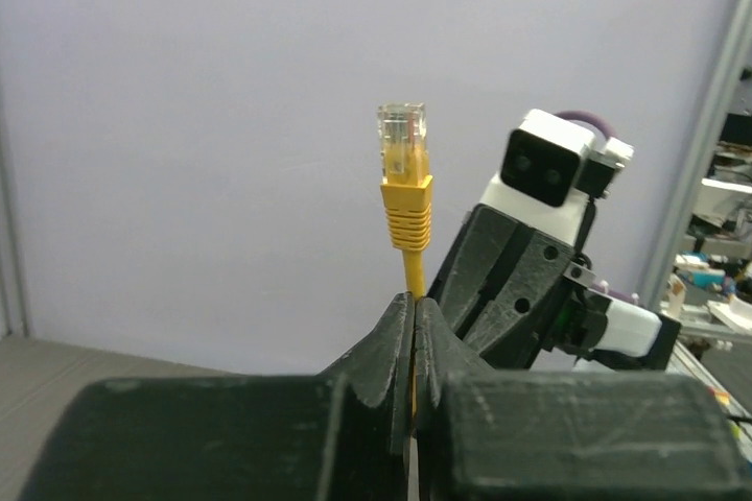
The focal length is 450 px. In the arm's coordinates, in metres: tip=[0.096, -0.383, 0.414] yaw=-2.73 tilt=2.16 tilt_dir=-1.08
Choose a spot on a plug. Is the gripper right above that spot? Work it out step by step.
Plug: at (402, 130)
Where the gripper would land: (413, 307)
Gap right in the picture ≈ -0.009 m
Gap up in the picture ≈ -0.013 m, after correcting for the viewing angle (in raw pixels, the point is above the landing spot)
Picture right, in the arm's axes = (cos(yaw), sin(yaw)) = (cos(-2.73), sin(-2.73)) = (-0.916, -0.400)
Picture up, in the arm's axes = (-sin(yaw), cos(yaw)) = (0.400, -0.916)
Move = gap right · picture right + gap up · picture up = -0.009 · (-0.916, -0.400) + (-0.013) · (0.400, -0.916) = (0.003, 0.016) m
New position = tip + move = (0.096, -0.383) + (0.003, 0.016) = (0.099, -0.367) m
Distance to move = √(0.003² + 0.016²) = 0.016 m
Lined up (within 0.02 m)? 0.016 < 0.02, so yes
